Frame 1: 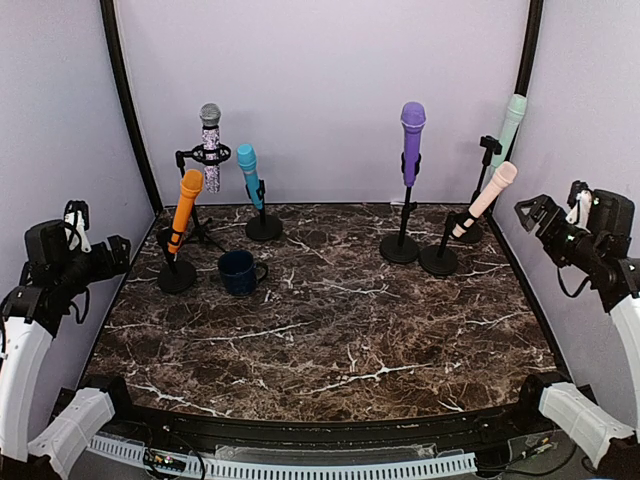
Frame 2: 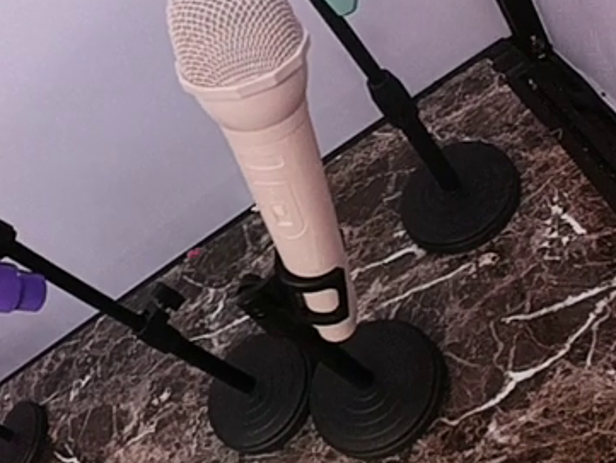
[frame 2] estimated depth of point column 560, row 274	0.404 metres
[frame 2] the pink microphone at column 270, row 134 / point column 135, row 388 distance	0.473 metres
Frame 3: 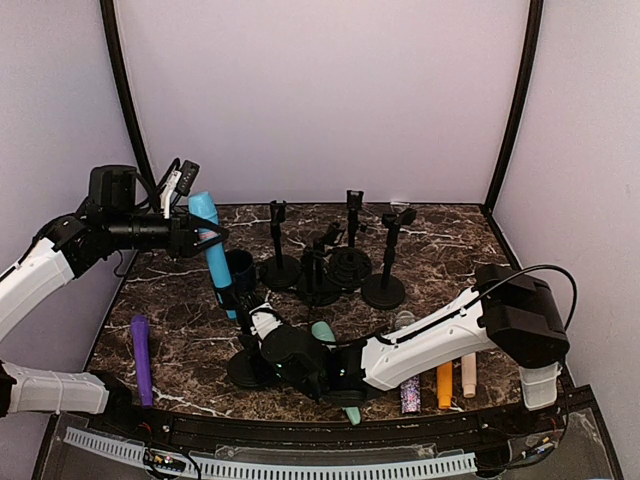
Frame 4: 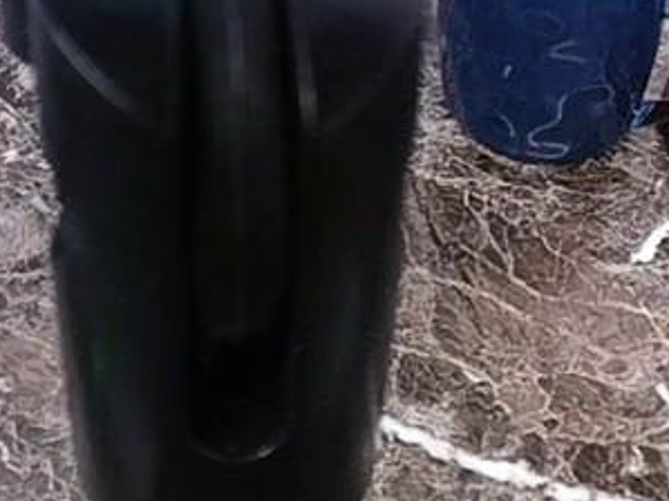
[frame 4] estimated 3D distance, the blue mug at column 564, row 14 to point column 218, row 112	0.207 metres
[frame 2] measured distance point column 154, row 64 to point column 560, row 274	0.414 metres
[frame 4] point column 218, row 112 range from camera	0.045 metres
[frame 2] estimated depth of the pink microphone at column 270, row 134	0.220 metres
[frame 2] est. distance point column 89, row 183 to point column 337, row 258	0.426 metres
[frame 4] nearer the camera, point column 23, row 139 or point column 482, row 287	Point column 482, row 287
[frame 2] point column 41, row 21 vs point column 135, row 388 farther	Point column 135, row 388
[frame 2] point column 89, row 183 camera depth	0.624 metres
